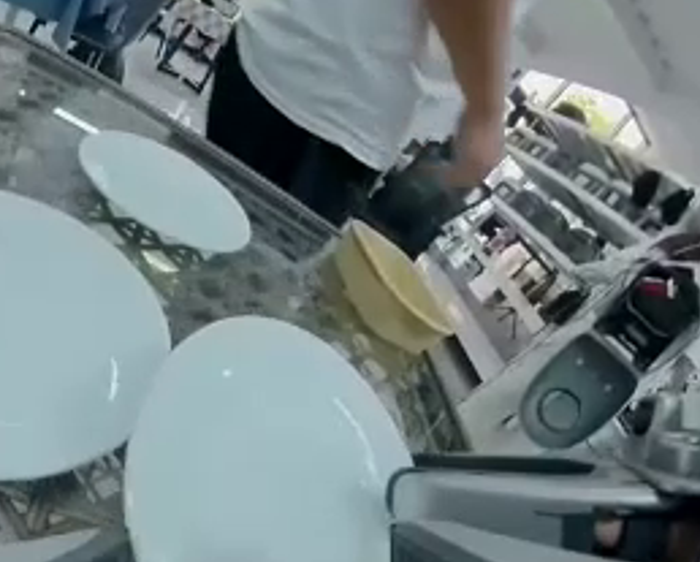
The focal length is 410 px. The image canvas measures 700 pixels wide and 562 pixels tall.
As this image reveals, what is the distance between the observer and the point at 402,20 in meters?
0.490

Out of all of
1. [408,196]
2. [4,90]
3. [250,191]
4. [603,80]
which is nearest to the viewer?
[4,90]

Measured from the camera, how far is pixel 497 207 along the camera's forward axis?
3.461m

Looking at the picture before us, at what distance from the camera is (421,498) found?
0.152 meters

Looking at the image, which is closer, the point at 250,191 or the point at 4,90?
the point at 4,90

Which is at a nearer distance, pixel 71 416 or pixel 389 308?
pixel 71 416

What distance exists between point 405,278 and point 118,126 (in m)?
0.382

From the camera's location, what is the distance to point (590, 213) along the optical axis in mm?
2860

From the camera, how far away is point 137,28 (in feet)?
4.564

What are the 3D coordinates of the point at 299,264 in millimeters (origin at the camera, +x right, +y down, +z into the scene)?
(-52, -18, 427)

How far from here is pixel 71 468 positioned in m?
0.115

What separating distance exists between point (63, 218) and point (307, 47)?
0.441 metres

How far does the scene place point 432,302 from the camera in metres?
0.488

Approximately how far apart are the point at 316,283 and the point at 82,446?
12.22 inches

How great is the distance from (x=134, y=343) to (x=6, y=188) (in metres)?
0.145

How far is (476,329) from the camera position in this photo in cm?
343.5

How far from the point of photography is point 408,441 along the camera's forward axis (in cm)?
32.6

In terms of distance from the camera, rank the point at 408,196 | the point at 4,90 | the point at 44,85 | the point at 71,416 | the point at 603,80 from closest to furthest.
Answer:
the point at 71,416, the point at 4,90, the point at 44,85, the point at 408,196, the point at 603,80

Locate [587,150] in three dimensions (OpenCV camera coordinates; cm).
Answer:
(189.7, -104.5, 312.5)

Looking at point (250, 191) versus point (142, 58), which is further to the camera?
point (142, 58)

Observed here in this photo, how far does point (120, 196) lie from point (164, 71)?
12.972 ft

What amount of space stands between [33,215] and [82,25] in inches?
72.30

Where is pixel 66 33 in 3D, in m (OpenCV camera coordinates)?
(-0.852, -0.824, 1.018)
